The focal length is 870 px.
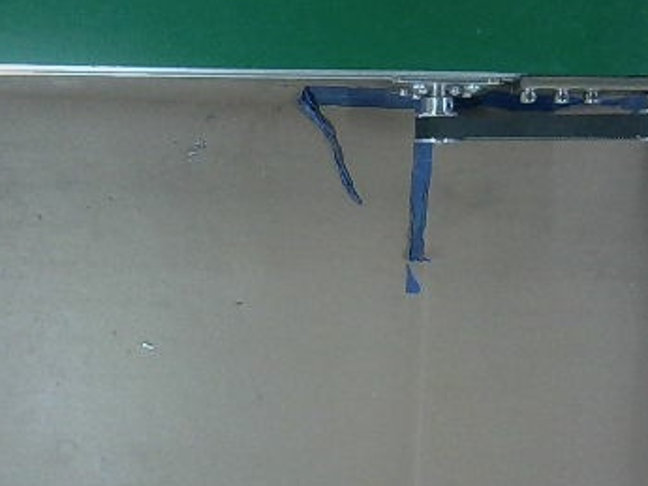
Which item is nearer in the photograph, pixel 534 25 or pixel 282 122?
pixel 534 25

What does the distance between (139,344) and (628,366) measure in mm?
264

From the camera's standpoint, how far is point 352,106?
1.509 feet

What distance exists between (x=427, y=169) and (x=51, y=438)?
248mm

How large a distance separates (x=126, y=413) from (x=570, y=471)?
0.244 metres

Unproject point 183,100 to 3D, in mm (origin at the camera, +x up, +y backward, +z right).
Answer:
(74, -460, -73)

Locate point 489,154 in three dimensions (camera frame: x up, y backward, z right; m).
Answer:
(0.046, -0.461, 0.087)

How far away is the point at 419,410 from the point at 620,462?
115 mm

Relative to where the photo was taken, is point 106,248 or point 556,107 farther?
point 106,248

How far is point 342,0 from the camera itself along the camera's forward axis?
0.388 m

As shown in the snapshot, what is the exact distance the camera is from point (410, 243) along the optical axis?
46.5 cm

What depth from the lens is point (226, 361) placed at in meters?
0.469

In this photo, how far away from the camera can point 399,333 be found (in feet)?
1.533

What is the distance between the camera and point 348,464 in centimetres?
47.2

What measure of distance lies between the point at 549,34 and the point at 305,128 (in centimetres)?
13.6

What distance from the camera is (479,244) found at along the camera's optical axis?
464 mm

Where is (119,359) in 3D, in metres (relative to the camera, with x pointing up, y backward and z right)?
(-0.063, -0.469, -0.110)

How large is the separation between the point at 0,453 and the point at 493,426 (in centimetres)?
26.7

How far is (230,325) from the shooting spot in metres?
0.468

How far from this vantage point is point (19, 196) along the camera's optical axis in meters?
0.464

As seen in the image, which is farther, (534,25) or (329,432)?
(329,432)
